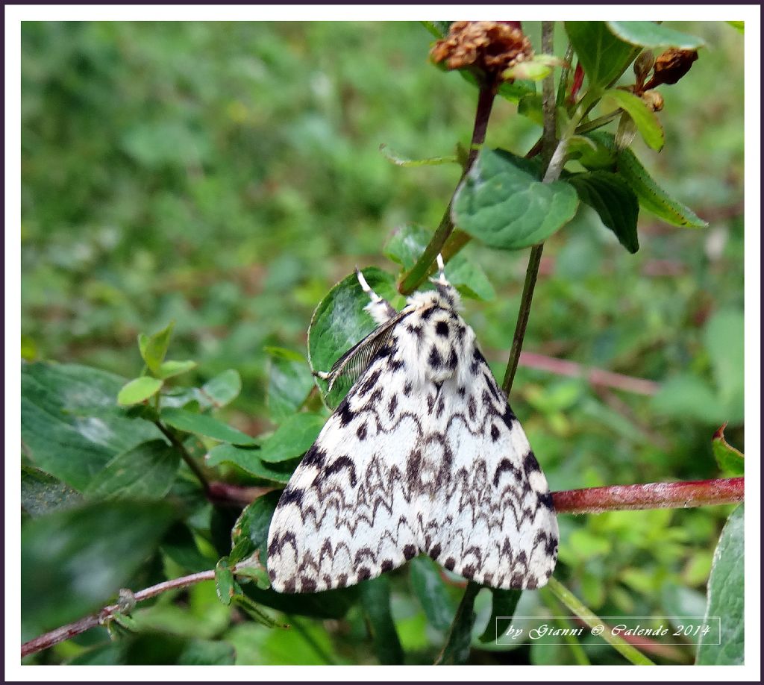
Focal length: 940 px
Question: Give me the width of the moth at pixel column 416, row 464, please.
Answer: 2.2 centimeters

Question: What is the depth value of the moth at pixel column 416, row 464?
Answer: 6.6 centimeters

